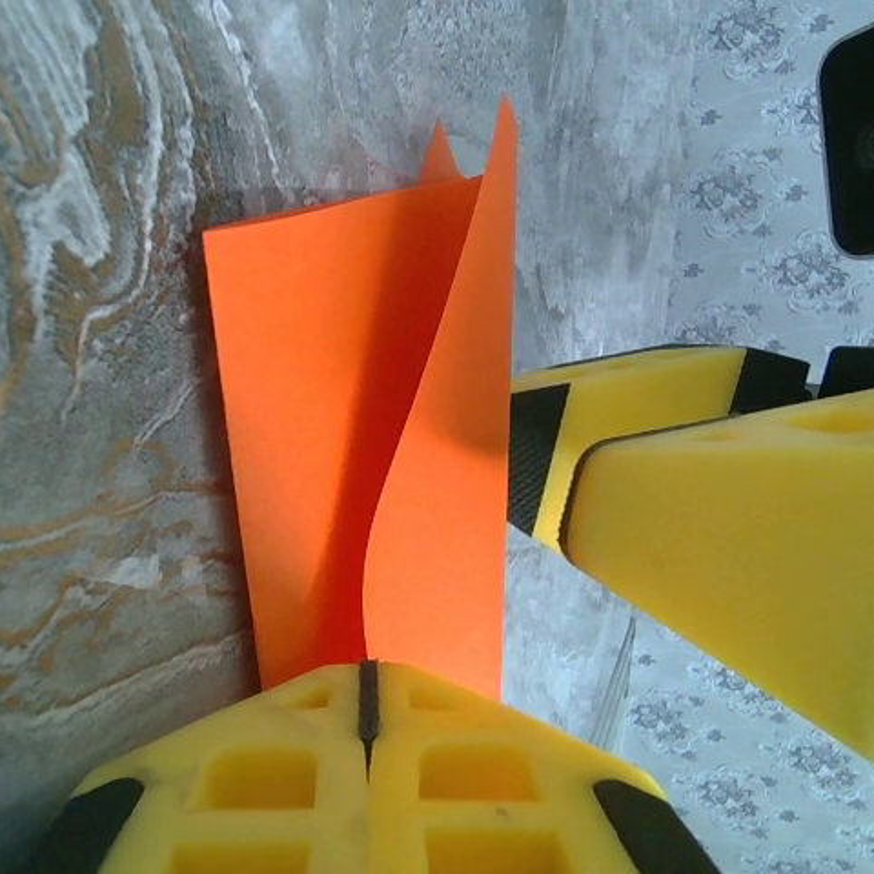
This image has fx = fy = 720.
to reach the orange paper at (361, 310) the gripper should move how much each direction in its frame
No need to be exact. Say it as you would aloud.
One millimetre to the left / forty-seven millimetres up / twenty millimetres forward
